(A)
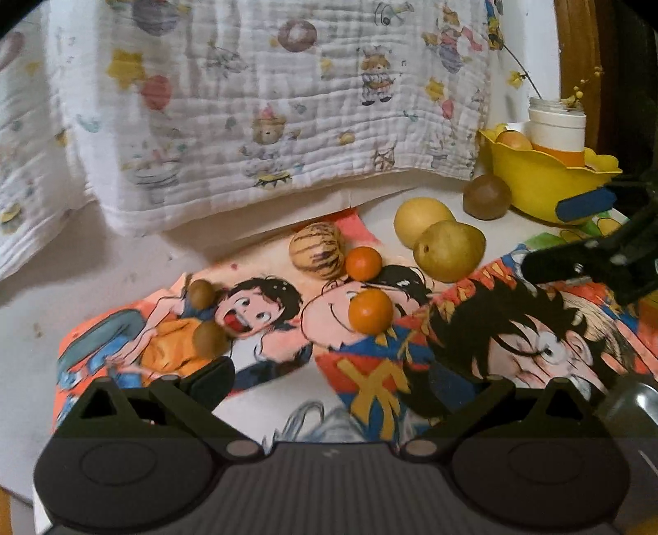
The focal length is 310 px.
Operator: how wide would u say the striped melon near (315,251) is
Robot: Looks like 2.1 in.
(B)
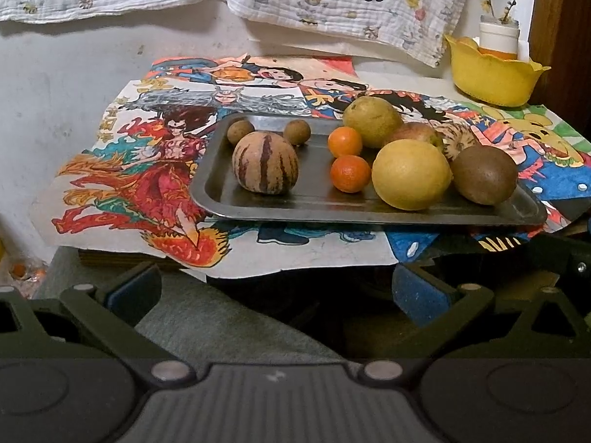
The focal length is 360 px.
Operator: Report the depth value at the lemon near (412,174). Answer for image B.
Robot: 9.9 in.
